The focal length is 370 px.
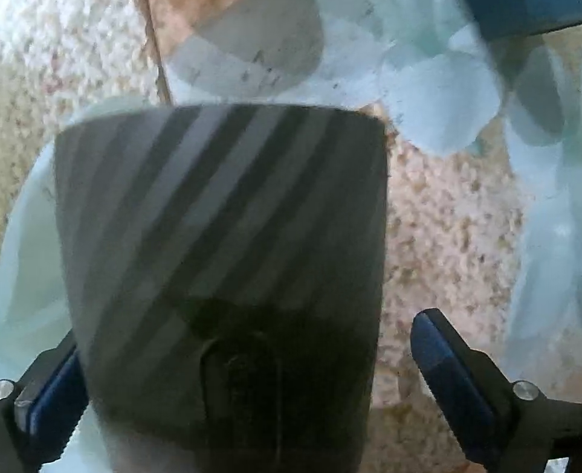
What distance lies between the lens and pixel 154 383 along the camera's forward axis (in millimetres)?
58

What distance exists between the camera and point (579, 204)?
0.176 m

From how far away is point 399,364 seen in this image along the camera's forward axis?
153 millimetres

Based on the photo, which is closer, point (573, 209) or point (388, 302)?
point (388, 302)

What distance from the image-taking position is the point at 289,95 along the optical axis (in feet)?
0.417

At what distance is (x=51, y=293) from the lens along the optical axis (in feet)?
0.377

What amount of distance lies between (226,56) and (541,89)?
6.62 inches

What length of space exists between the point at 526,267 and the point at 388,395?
96 mm

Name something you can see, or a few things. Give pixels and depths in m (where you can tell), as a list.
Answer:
- speckled tabletop [446, 217]: 0.149 m
- dark grey cup [222, 241]

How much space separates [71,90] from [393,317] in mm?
153

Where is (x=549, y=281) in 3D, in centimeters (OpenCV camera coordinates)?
(14.9, 2.9, 17.5)

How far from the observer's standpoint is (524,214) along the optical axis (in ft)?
0.534

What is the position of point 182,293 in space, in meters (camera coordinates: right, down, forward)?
(-0.016, 0.009, 0.054)

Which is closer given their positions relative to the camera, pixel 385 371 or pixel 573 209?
pixel 385 371

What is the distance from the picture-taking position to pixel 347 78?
5.17 inches

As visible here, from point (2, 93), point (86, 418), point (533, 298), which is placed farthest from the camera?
point (533, 298)

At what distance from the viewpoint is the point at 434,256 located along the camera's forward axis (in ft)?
0.493

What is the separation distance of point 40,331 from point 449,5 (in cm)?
22.7
